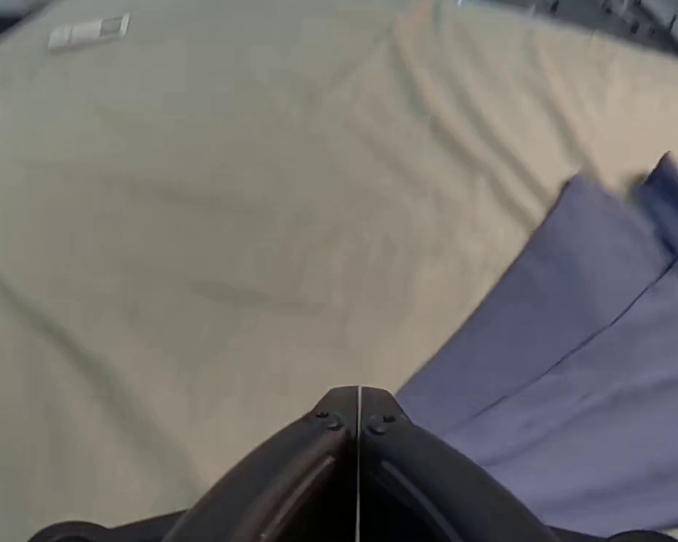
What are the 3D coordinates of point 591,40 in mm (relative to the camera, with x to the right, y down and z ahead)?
(532, -474, 670)

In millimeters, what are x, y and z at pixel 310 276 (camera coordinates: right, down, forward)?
(-22, 4, 321)

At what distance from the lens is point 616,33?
6.591 ft

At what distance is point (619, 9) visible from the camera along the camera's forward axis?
7.863 feet

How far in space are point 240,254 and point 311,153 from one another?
141 millimetres

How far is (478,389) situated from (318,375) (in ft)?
0.36

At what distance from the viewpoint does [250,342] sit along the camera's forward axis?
28.7 centimetres

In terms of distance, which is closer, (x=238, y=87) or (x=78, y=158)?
(x=78, y=158)

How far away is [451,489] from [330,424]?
0.108ft

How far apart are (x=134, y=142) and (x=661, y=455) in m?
0.58

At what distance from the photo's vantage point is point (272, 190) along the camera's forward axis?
1.226 ft

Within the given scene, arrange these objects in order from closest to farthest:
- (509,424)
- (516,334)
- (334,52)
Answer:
(509,424)
(516,334)
(334,52)

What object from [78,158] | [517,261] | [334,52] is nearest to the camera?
[517,261]

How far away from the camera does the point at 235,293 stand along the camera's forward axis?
31.0 centimetres

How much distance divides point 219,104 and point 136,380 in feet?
1.10

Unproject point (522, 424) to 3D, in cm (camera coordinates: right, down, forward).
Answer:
(12.1, 10.7, 25.4)

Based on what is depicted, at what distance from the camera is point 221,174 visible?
15.18 inches

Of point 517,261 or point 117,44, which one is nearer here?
point 517,261

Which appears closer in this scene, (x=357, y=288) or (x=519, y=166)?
(x=357, y=288)

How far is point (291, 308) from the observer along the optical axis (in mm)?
304

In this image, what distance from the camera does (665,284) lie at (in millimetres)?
316

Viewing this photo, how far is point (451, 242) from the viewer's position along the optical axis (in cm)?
34.3
